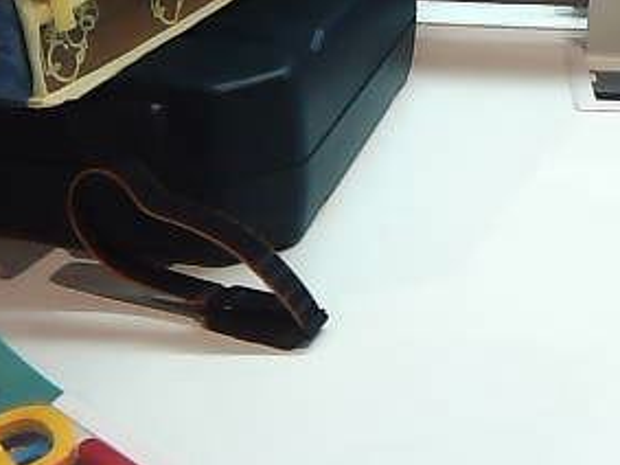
Query: For the surface at (x=496, y=213) and the surface at (x=66, y=347), how much farther from the camera is the first in inches?
Result: 2.8 in behind.
Query: Checking: how far is the surface at (x=391, y=73) from my camera right now in inches?
Result: It's about 22.6 in away.
Query: What's the camera's distance to the surface at (x=147, y=343) in inches?
Result: That's 16.3 in.
